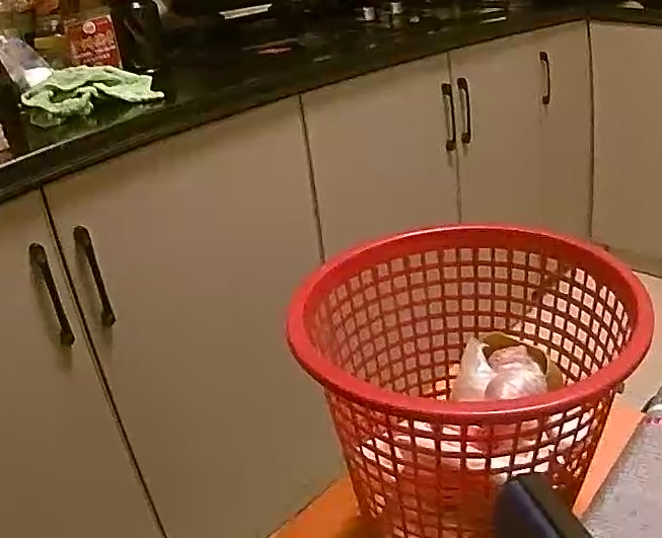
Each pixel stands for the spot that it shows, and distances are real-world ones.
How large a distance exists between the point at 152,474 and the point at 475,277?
1.966 ft

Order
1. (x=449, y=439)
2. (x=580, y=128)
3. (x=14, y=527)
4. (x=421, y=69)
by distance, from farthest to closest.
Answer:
(x=580, y=128), (x=421, y=69), (x=14, y=527), (x=449, y=439)

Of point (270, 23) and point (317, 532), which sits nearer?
point (317, 532)

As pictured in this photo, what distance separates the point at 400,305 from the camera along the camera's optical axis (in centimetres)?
44.3

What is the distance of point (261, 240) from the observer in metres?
0.873

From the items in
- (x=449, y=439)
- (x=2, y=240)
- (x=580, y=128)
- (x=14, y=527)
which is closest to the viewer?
(x=449, y=439)

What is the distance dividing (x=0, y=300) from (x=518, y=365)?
0.531 meters

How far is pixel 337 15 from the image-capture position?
125.9 cm

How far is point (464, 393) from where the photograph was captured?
383 millimetres

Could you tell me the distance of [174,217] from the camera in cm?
75.6

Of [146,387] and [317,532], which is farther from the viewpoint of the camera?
[146,387]

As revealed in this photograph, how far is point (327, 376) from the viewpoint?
0.293 meters

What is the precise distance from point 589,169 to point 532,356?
1.540 m

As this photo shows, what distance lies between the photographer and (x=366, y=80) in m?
0.963

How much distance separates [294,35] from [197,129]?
424mm

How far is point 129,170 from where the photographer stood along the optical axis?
0.693m

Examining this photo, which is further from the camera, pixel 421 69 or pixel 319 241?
pixel 421 69

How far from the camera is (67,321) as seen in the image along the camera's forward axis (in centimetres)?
66.8

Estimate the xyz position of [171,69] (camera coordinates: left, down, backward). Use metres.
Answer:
(0.247, -0.323, -0.938)

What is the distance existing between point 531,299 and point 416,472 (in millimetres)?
177

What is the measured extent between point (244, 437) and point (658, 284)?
54.50 inches

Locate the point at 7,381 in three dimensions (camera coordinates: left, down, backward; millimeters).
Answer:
(367, 128, -634)

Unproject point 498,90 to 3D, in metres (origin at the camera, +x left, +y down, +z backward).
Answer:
(-0.365, -0.380, -1.268)
